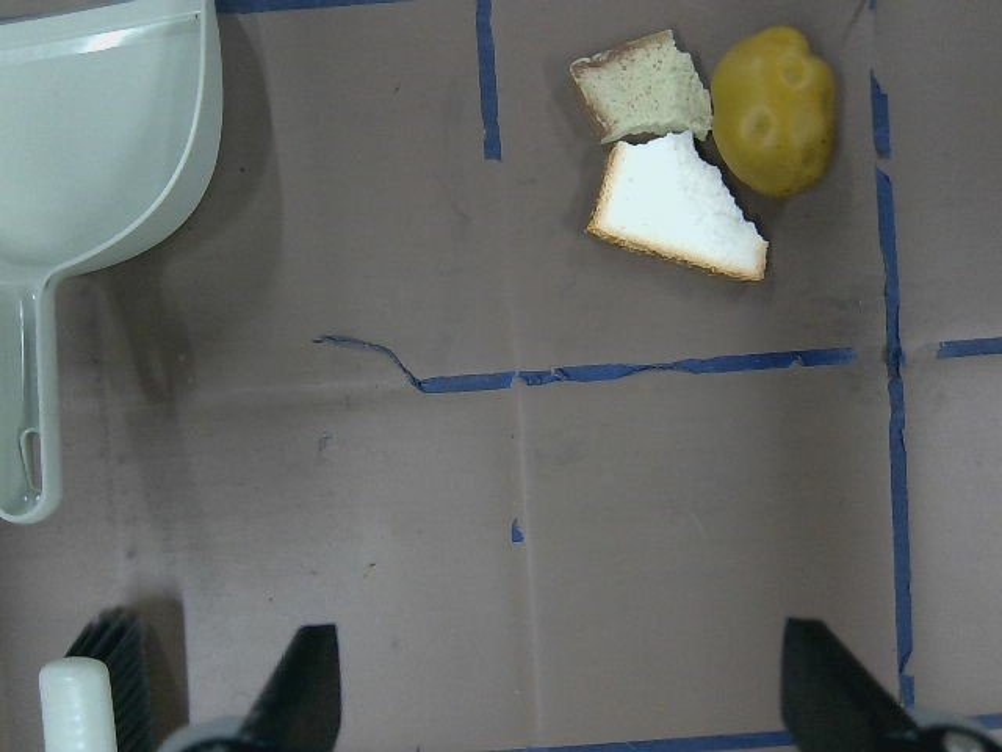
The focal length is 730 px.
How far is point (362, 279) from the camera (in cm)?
44.6
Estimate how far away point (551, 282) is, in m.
0.446
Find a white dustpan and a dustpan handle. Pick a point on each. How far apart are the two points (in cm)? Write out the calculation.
White dustpan: pixel (110, 90), depth: about 43.8 cm
Dustpan handle: pixel (28, 390), depth: about 37.8 cm
Offset across the image: about 18.1 cm
Depth offset = 43.8 - 37.8 = 6.0 cm
Total distance = sqrt(offset across the image^2 + depth offset^2) = sqrt(18.1^2 + 6.0^2) = 19.1 cm
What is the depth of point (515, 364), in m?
0.448
